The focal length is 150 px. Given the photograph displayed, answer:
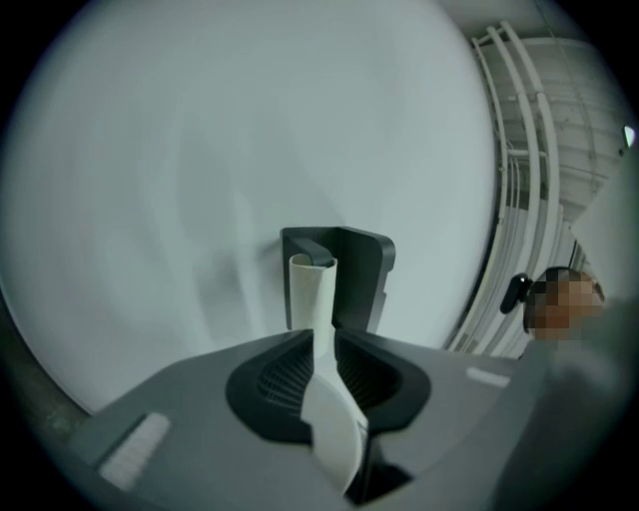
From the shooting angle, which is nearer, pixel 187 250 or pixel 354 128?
pixel 187 250

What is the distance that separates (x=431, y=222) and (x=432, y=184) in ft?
0.286

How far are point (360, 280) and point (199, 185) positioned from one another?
21.2cm

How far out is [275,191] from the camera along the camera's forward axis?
6.47 inches

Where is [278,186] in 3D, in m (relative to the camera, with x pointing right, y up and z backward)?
(-0.050, 0.081, -0.164)

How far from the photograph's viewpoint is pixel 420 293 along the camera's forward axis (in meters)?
0.355

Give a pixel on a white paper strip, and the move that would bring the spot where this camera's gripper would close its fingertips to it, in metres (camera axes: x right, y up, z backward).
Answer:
[318,328], offset (-0.010, -0.016, -0.024)

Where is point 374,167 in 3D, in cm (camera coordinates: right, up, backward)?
(8.4, 13.7, -20.7)

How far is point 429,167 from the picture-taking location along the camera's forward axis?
0.259 m

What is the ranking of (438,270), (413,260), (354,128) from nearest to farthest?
(354,128) < (413,260) < (438,270)

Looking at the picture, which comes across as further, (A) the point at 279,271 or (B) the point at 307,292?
(A) the point at 279,271

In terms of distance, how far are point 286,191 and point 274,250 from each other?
7.3 cm

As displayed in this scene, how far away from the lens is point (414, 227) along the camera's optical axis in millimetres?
275

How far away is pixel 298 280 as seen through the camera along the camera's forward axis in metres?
0.132

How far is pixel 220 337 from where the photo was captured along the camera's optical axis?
177 millimetres

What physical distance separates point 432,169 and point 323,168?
275 millimetres

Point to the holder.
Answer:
(349,275)

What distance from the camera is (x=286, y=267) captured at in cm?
19.4

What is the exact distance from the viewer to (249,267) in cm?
17.5
